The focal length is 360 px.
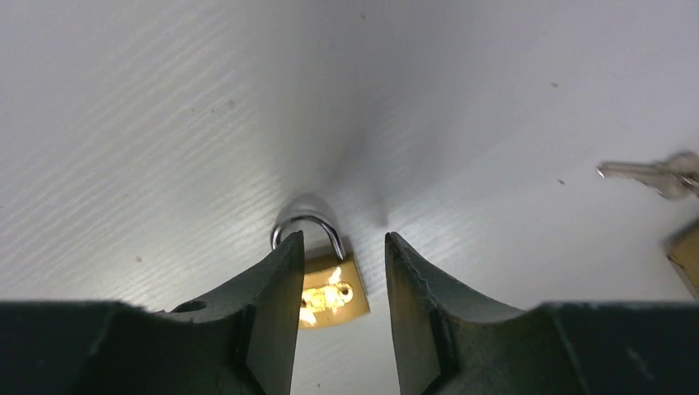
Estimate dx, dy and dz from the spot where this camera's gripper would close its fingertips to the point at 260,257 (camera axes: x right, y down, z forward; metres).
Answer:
(-0.038, 0.010, 0.012)

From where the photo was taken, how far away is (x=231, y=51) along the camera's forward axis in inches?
4.96

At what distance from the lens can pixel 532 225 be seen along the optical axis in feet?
0.521

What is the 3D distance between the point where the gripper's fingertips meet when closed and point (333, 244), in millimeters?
8

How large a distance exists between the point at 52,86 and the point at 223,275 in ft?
0.324

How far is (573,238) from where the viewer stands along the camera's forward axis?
0.533 ft

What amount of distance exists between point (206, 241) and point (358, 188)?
0.072 meters

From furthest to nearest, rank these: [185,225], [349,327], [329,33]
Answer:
1. [349,327]
2. [185,225]
3. [329,33]

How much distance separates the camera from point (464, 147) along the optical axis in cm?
14.3

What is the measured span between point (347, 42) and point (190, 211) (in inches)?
3.71

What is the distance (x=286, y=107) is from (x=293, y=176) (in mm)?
28

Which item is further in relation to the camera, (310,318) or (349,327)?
(349,327)

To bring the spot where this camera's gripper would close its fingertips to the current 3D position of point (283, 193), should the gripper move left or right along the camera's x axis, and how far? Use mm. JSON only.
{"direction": "left", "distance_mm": 25}

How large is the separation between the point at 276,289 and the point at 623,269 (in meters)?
0.172

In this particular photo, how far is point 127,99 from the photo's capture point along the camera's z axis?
13.2cm

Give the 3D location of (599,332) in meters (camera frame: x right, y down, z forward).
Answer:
(0.023, 0.012, 0.032)

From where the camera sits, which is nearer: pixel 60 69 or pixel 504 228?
pixel 60 69

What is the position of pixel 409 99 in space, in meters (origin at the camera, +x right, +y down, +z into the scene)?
(0.023, -0.038, 0.134)

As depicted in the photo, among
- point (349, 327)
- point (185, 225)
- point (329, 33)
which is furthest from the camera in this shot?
point (349, 327)

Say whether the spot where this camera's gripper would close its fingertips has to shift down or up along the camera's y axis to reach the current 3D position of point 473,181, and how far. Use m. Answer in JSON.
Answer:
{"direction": "up", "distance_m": 0.024}

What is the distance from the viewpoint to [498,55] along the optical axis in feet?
0.423

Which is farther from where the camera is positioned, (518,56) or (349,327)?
(349,327)

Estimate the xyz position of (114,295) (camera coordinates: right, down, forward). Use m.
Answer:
(-0.112, 0.046, 0.169)

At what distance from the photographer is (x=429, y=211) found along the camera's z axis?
0.507ft

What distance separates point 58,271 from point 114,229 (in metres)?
0.039

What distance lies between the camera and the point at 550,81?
0.437 feet

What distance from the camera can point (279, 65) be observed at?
0.421 feet
